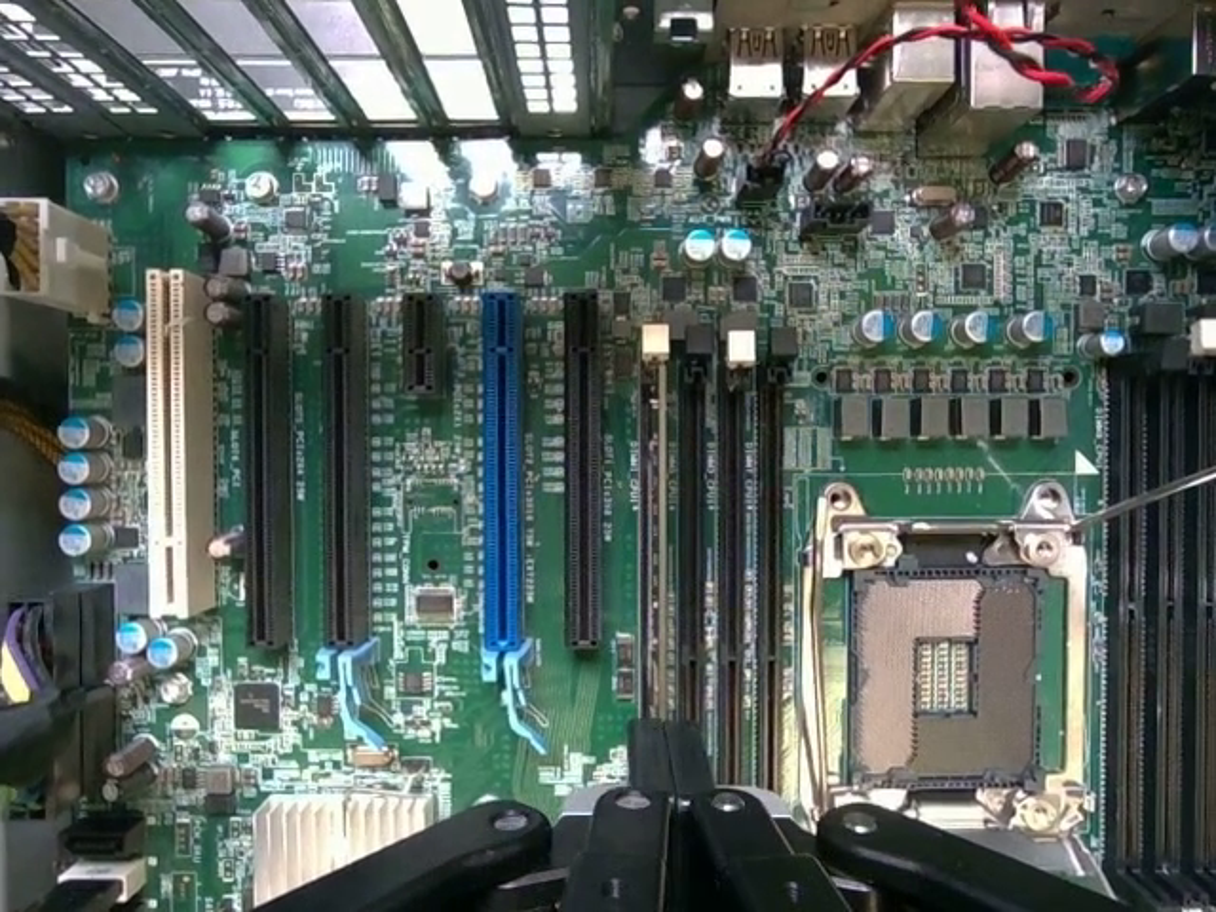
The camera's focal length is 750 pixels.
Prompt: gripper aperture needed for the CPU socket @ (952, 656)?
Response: 5.0 centimeters

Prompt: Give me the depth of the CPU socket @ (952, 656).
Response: 19.9 centimeters

